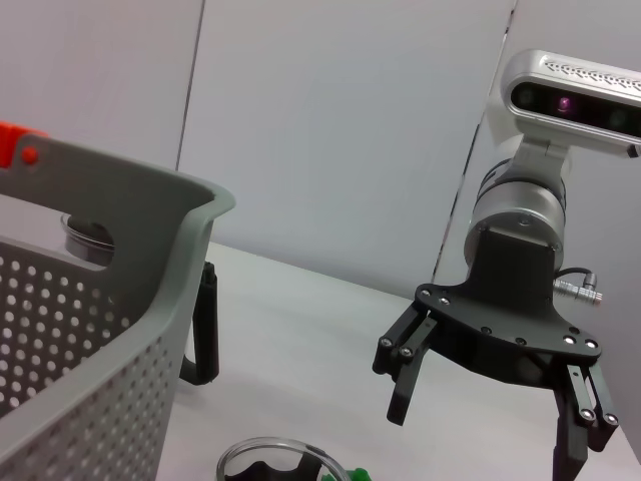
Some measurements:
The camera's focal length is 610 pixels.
distance from camera to the spot at [28, 151] (meters): 0.326
distance from camera to the spot at [519, 388] (meters): 0.635
distance from camera to the spot at [476, 121] (meters): 0.786
distance from camera to the spot at [232, 31] (meters): 0.807
